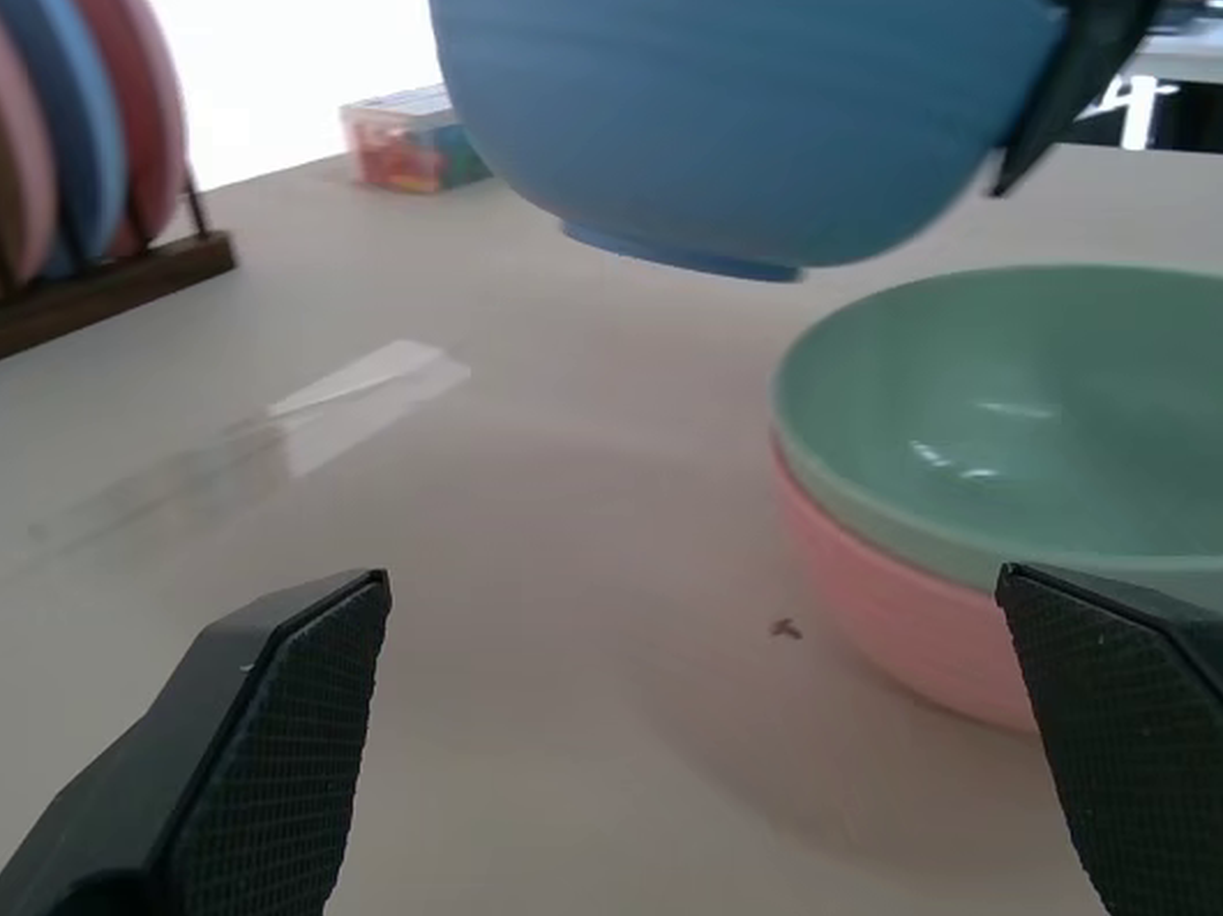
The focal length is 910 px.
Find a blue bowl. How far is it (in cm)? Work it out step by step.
Location: (764, 121)
Opposite edges: (462, 119), (1014, 119)
Apparent size = 1014 − 462 = 552 px
Actual size ≈ 11.7 cm
Distance from the camera = focal length × actual size / apparent size = 910 × 11.7 / 552 = 19.3 cm
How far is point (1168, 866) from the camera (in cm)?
7.2
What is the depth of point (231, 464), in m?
0.349
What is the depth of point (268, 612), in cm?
8.1
